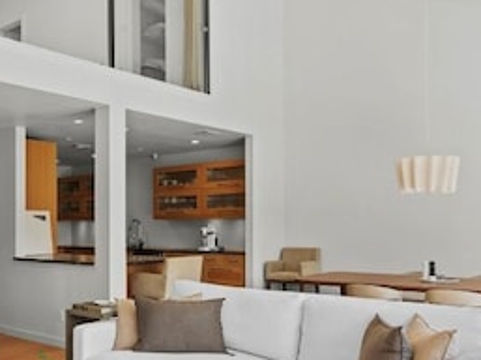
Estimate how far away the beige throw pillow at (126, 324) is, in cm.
377.1
